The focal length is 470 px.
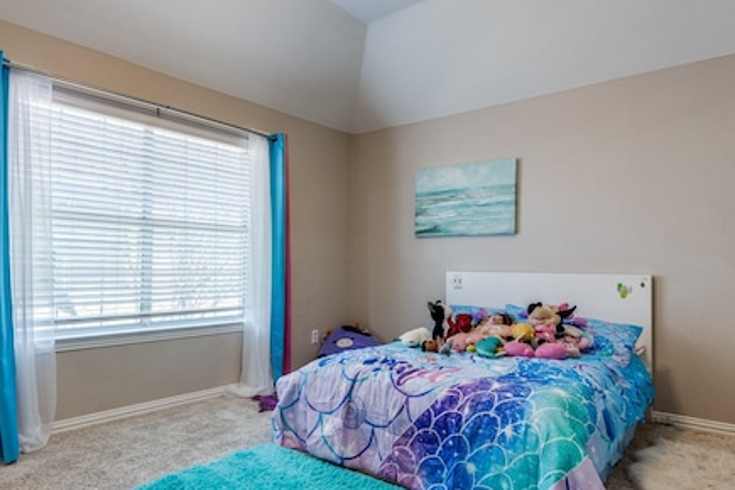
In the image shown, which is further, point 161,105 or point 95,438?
point 161,105

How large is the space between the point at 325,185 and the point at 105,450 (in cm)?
277

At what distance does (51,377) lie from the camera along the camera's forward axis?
2.42m

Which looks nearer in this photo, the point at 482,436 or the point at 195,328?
the point at 482,436

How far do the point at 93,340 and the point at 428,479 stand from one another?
6.92 feet

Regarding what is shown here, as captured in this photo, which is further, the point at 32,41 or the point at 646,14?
the point at 646,14

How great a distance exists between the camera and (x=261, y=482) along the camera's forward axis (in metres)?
1.98

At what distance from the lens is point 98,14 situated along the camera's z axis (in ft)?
8.67

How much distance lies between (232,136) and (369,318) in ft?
6.75

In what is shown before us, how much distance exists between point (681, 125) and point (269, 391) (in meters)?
3.30

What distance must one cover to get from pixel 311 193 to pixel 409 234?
3.09 feet

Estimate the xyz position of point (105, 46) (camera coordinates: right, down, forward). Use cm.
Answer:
(-159, -119, 280)

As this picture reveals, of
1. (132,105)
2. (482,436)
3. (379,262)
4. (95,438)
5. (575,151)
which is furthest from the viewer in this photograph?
(379,262)

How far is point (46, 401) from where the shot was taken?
2.40m

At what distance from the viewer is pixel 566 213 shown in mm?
3552

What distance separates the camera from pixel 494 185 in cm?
381

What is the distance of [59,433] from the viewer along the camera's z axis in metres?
2.49

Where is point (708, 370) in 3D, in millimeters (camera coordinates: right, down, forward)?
(2079, 785, 3057)

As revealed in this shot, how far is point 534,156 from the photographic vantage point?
12.1ft

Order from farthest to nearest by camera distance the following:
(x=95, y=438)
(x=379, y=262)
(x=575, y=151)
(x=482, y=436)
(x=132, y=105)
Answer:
(x=379, y=262) > (x=575, y=151) > (x=132, y=105) > (x=95, y=438) > (x=482, y=436)

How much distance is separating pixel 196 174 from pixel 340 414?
2058mm

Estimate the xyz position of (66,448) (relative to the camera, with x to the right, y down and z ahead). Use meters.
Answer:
(-1.59, 1.07, 2.30)

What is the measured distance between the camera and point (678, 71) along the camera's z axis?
10.6 ft
